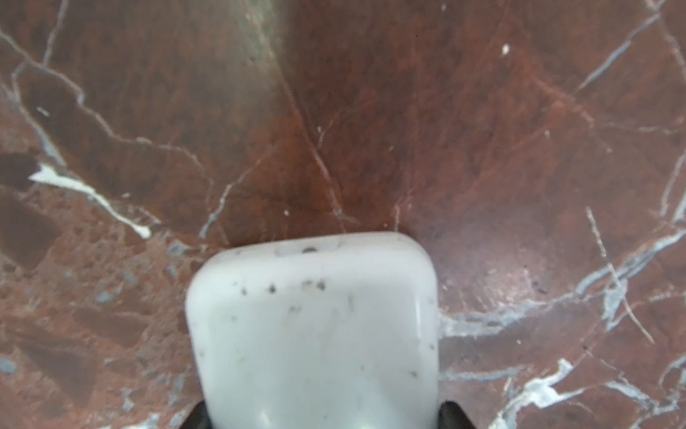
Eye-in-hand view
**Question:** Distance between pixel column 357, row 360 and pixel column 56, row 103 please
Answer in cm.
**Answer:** 8.0

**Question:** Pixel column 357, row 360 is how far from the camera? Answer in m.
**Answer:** 0.080

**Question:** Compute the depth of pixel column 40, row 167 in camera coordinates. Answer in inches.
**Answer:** 3.2

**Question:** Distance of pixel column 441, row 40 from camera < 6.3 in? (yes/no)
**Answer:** yes

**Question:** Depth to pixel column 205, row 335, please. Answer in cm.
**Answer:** 7.7

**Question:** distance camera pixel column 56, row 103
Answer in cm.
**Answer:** 7.7

